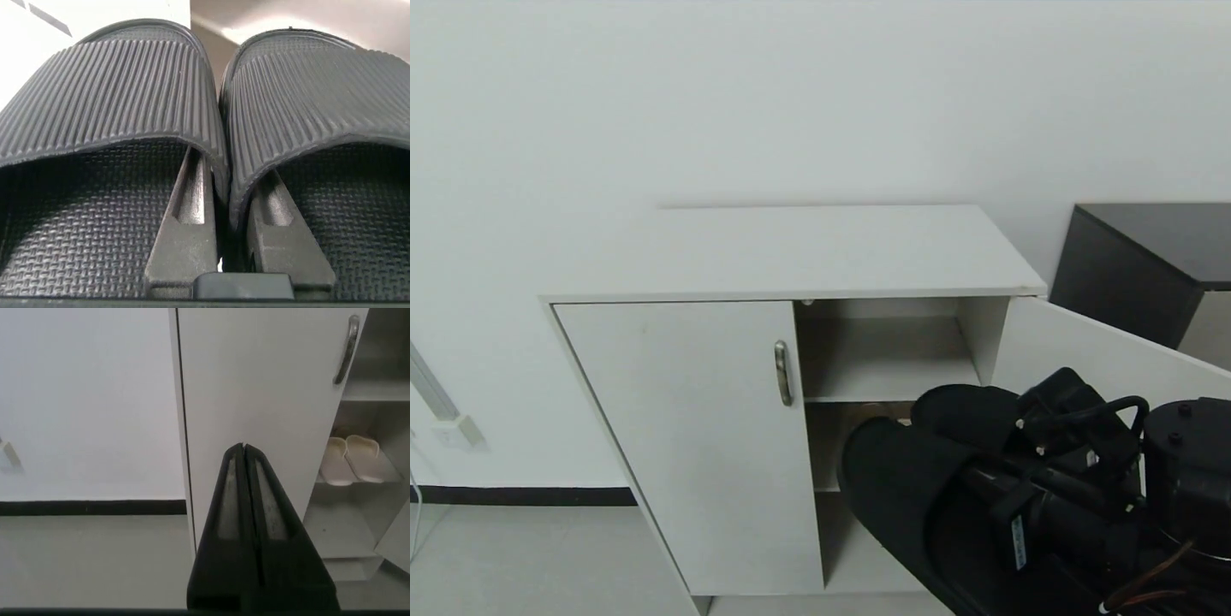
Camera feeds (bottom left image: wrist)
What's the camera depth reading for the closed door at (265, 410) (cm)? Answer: approx. 46.1 cm
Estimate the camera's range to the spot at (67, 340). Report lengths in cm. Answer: approx. 69.1 cm
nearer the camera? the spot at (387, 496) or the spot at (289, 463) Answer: the spot at (289, 463)
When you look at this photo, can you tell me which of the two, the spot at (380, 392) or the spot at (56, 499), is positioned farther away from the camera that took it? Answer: the spot at (56, 499)
